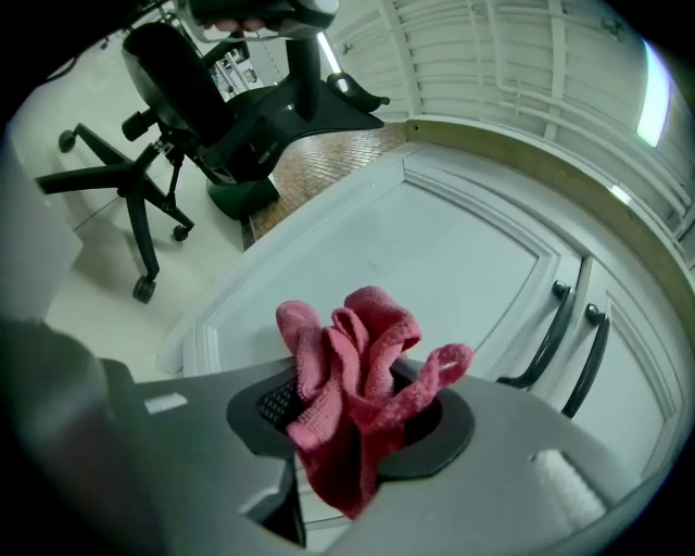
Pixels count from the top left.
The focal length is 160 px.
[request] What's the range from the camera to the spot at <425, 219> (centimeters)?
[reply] 16.6 cm from the camera.
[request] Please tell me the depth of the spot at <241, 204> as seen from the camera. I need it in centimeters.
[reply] The spot at <241, 204> sits about 132.4 cm away.
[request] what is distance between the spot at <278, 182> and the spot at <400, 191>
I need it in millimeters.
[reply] That's roughly 2124 mm.
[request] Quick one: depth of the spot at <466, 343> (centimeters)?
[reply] Looks like 9.7 cm.
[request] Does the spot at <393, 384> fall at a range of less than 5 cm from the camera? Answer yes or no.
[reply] no
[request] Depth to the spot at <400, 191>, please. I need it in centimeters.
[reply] The camera is 20.1 cm from the spot at <400, 191>.
